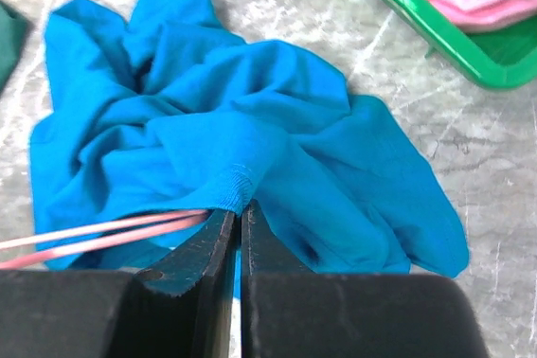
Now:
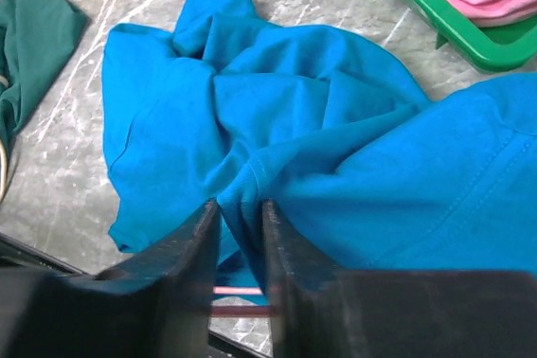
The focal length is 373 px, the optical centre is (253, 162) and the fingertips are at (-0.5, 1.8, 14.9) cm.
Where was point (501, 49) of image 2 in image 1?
[501, 70]
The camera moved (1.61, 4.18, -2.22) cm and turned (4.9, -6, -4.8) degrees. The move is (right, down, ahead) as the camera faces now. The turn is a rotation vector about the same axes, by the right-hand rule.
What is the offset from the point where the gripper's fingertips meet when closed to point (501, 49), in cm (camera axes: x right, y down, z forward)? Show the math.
Match in image 1: (501, 70)
Lens distortion: small
With the camera's turn undone = (501, 70) rotated by (-4.9, 6, 4.8) degrees = (563, 121)
Shift in y = 121 − 49 = 72 px
Pixels from centre = 121 − 162 = -41 px
Depth = (focal length × move down − pixels from centre × move ahead) ÷ shift = (373 × 4.18 − (-41) × (-2.22)) ÷ 72 = (1559.14 − 91.02) ÷ 72 = 1468.12 ÷ 72 = 20.4 cm
Right of the camera = (x − centre x) × depth ÷ focal length = (501 − 253) × 20.4 ÷ 373 = 13.6 cm
Down from the camera = (y − centre y) × depth ÷ focal length = (49 − 162) × 20.4 ÷ 373 = -6.2 cm
Offset = (right, down, depth) − fingertips = (13.6, -6.2, 20.4) − (-0.5, 1.8, 14.9) = (14.1, -8.0, 5.5) cm
Between the fingers? no
